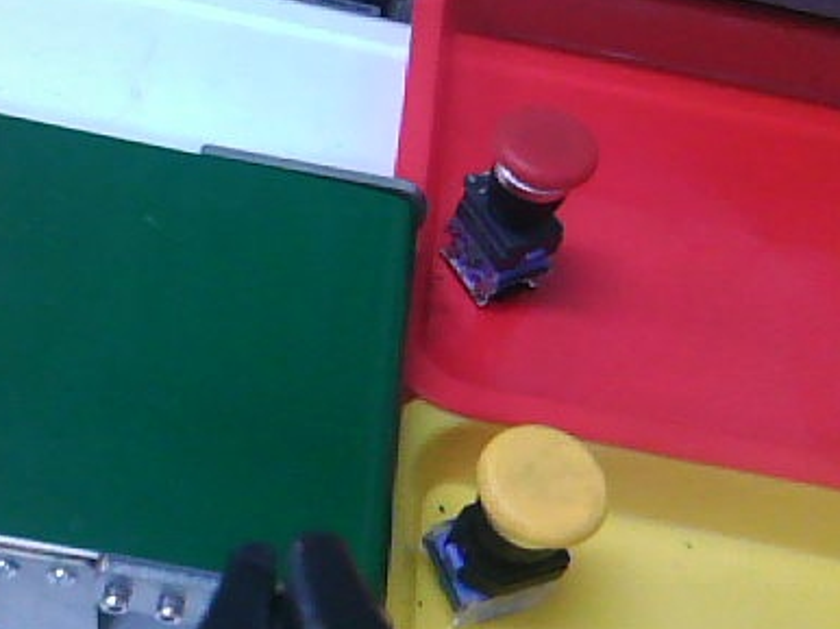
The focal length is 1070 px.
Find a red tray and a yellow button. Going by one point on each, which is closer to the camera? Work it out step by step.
Red tray: at (758, 303), depth ≈ 44.5 cm
Yellow button: at (540, 482), depth ≈ 30.3 cm
Depths: 30.3 < 44.5
Answer: yellow button
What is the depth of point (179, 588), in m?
0.284
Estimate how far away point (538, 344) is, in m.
0.420
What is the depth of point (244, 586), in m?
0.100
